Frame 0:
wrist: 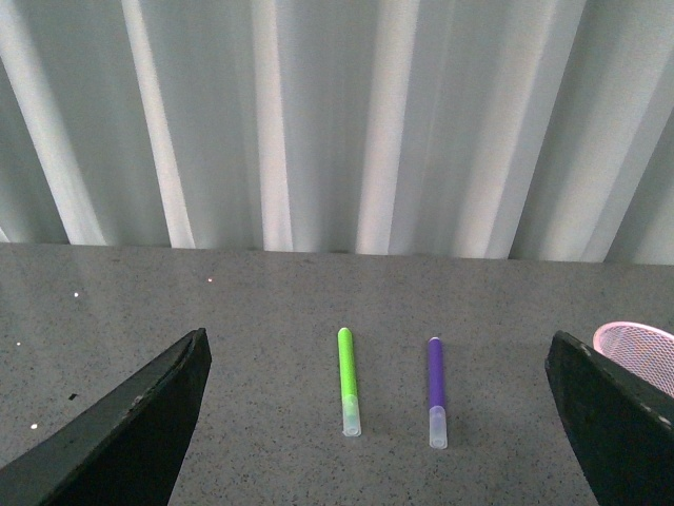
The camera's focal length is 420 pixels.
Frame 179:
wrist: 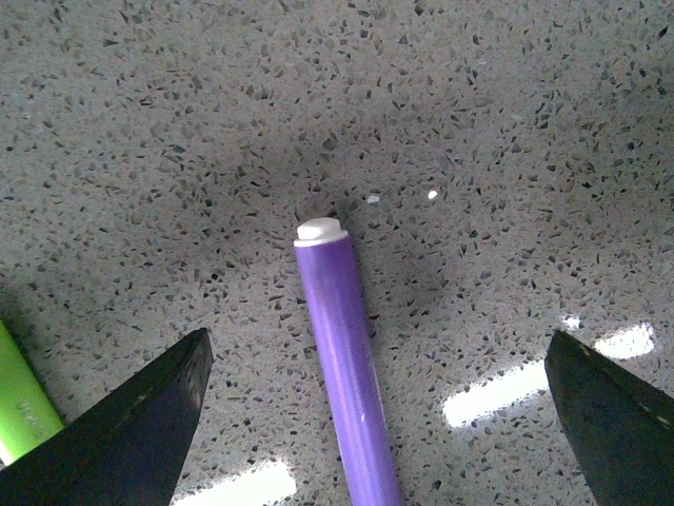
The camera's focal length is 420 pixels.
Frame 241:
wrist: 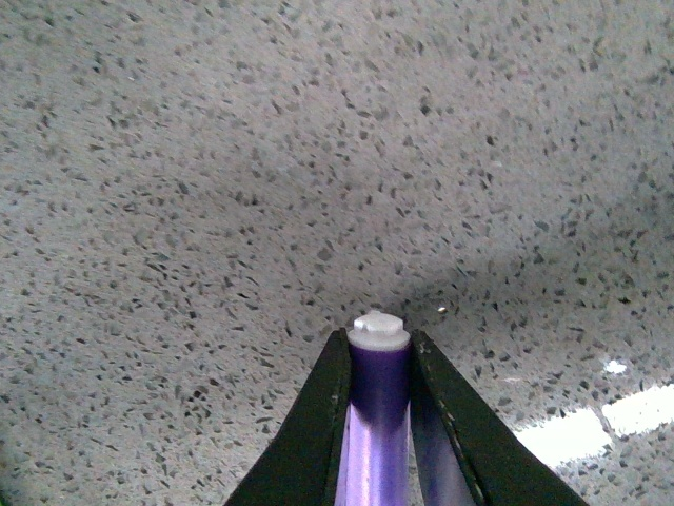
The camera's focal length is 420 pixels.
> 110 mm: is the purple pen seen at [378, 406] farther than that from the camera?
no
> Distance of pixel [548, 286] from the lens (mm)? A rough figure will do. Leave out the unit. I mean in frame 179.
131
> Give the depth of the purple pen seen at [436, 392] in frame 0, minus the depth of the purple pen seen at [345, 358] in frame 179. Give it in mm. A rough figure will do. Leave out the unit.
305
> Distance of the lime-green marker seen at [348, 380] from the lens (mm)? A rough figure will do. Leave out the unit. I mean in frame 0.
430
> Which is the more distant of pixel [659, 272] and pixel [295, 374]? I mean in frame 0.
pixel [659, 272]
